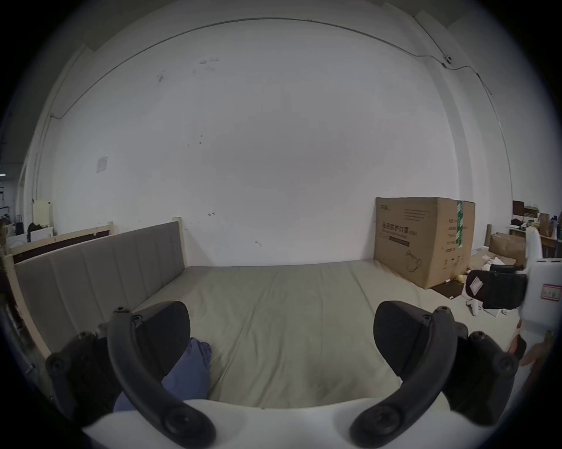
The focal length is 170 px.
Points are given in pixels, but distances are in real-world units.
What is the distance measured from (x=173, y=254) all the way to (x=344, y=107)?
164.9 cm

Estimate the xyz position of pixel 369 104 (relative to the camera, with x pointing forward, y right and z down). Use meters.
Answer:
(1.024, 0.736, -1.017)

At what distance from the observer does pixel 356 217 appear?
1163 millimetres

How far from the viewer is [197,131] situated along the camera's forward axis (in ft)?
3.384

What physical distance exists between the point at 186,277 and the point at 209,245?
0.298 metres

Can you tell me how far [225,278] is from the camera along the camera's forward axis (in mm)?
937

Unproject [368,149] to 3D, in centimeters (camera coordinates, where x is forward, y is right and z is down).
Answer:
(108.5, 67.5, -58.5)

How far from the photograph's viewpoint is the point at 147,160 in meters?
1.031

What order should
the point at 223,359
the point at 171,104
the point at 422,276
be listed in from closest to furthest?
the point at 223,359, the point at 422,276, the point at 171,104

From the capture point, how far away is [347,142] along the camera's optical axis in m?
1.077

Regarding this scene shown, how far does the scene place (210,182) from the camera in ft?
3.574

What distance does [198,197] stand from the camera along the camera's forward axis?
1.099m

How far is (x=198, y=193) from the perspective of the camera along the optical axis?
1096 millimetres

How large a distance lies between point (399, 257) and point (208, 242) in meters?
1.329

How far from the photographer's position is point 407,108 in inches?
39.78

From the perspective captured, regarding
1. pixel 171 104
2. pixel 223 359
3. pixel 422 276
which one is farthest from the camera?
pixel 171 104

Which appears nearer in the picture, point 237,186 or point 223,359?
point 223,359

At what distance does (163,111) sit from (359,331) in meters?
1.957

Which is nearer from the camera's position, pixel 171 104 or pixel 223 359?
pixel 223 359

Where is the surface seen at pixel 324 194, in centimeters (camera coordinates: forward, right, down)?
(112.9, 30.2, -21.8)

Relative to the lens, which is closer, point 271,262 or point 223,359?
point 223,359

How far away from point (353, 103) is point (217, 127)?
42.55 inches

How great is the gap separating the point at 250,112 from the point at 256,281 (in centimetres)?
115.9
